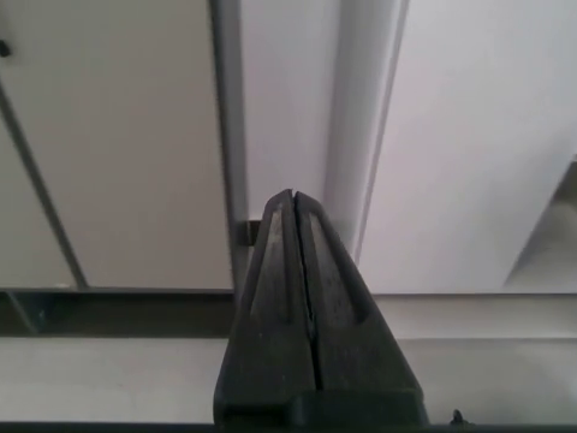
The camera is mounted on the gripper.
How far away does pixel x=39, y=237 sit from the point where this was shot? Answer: About 44.2 cm
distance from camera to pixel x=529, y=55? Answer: About 35.1 cm
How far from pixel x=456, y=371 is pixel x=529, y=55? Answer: About 41.8 cm
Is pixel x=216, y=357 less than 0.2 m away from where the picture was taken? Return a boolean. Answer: False
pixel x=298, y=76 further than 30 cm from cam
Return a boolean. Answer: True
